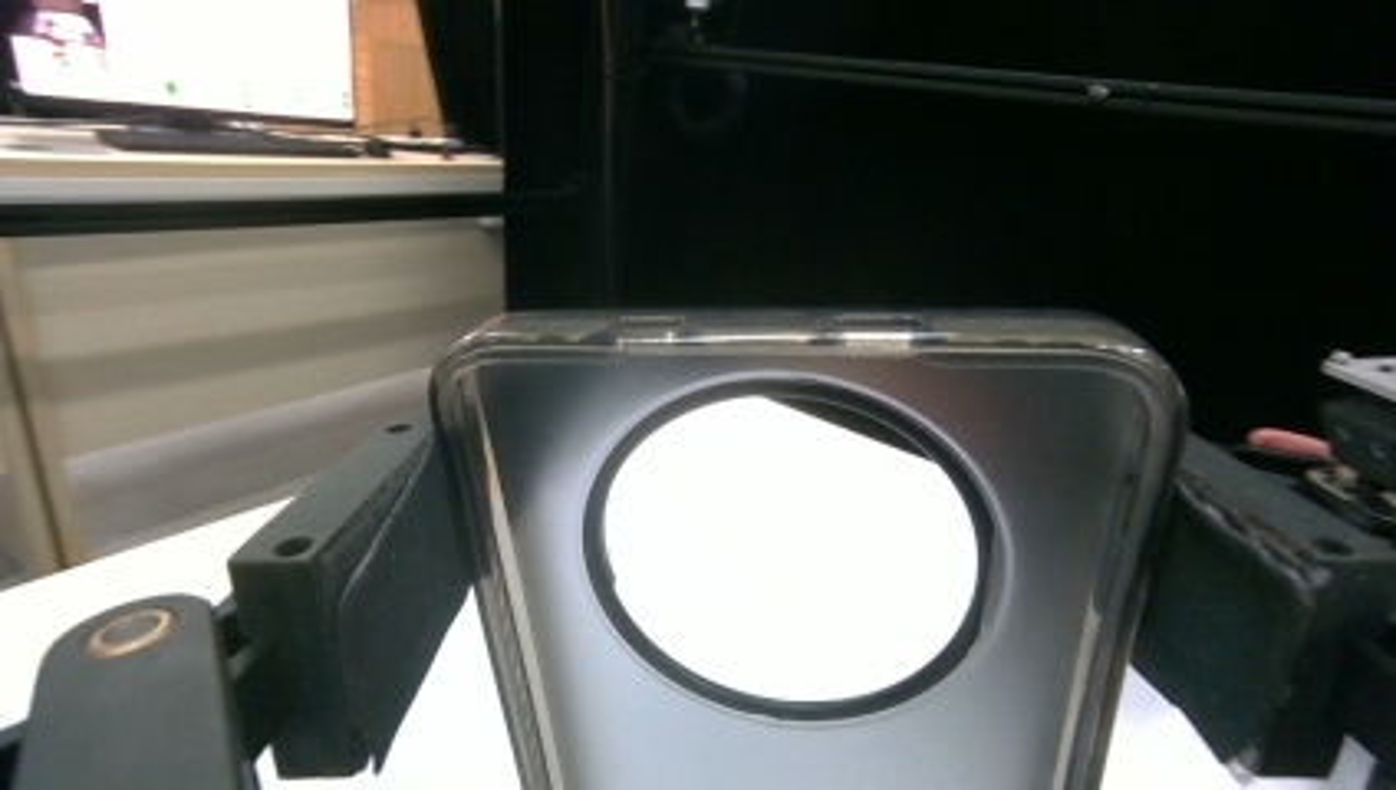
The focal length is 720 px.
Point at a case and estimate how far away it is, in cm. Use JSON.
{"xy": [1028, 399], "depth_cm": 7.3}
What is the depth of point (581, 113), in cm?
146.7
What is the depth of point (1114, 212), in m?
1.107
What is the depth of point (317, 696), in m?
0.066
